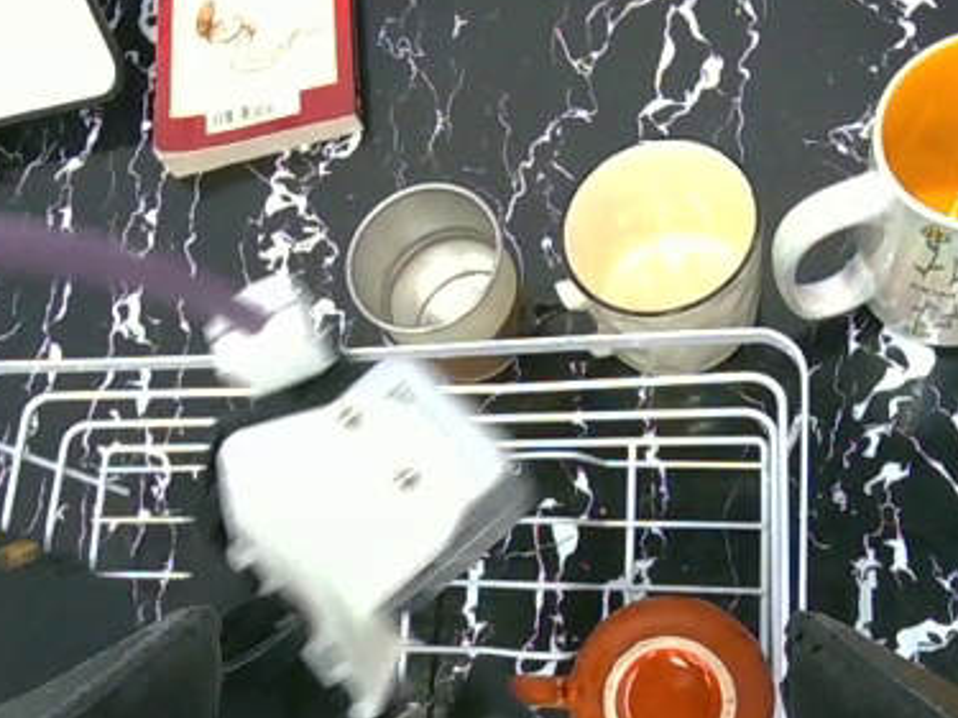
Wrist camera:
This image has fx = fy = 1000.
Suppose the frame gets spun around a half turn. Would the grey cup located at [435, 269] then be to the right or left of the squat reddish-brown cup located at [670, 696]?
right
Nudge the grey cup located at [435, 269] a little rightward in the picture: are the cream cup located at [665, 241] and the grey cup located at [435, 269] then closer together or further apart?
closer together
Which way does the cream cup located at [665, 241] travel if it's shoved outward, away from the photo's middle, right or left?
right
